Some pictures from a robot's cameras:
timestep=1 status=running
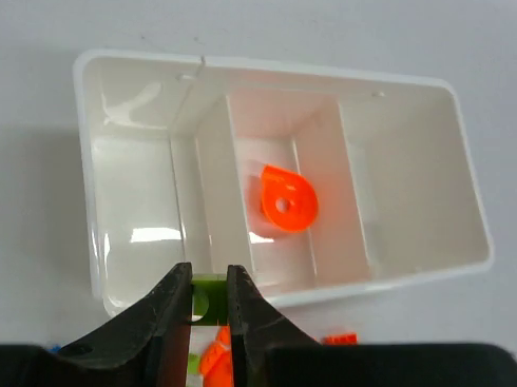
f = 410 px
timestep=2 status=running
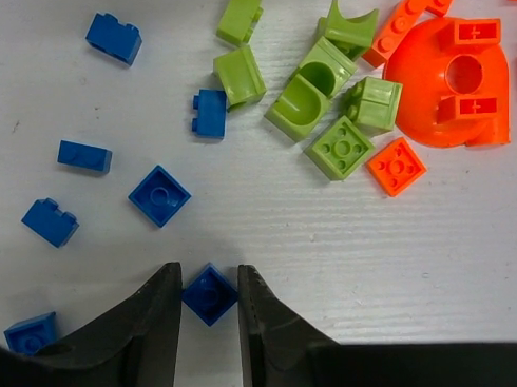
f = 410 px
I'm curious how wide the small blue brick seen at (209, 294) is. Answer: Something like 0.7 inches.
